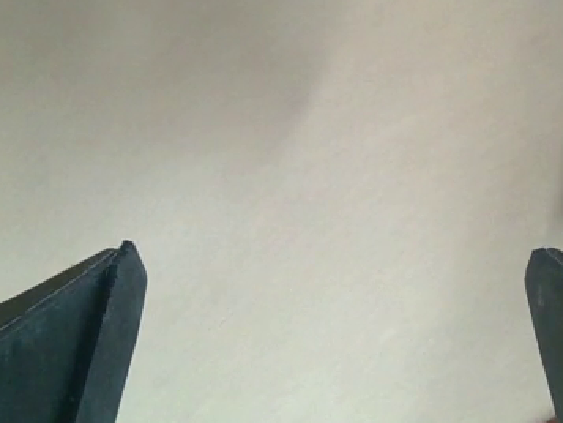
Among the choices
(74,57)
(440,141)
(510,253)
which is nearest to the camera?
(74,57)

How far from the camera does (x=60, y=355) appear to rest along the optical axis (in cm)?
11.1

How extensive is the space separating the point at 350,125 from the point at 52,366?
171 millimetres

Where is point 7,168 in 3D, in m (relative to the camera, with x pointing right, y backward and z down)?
(-0.089, -0.228, -0.014)

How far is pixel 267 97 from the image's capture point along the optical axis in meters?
0.244

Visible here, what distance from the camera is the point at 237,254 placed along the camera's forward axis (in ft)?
0.860

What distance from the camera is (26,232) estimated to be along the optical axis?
0.778ft

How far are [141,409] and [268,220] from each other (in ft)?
0.291

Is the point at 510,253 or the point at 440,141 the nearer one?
the point at 440,141

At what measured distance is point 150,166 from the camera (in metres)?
0.241

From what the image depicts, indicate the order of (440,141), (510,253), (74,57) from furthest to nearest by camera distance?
1. (510,253)
2. (440,141)
3. (74,57)

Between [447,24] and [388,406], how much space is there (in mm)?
170

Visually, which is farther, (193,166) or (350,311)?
(350,311)

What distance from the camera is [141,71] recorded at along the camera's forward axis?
0.230m

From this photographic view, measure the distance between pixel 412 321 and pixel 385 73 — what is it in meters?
0.111

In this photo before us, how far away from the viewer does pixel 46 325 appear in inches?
4.16

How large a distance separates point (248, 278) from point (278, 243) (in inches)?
0.70

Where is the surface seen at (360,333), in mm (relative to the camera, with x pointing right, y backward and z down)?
(34, -290, 52)

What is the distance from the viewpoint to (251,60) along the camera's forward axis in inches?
9.37

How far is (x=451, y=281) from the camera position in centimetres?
29.6

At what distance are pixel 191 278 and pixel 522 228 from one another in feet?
0.483

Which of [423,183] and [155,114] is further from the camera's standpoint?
[423,183]

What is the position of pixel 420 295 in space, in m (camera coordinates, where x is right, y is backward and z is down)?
(0.061, -0.293, 0.037)
